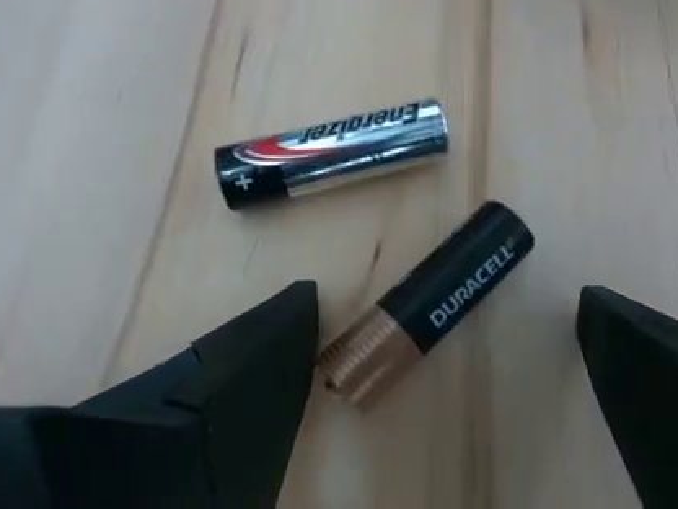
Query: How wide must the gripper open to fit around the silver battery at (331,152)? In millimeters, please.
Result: About 13 mm.
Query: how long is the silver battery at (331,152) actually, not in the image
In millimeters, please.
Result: About 49 mm.
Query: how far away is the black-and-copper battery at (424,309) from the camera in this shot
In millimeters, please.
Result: About 103 mm.
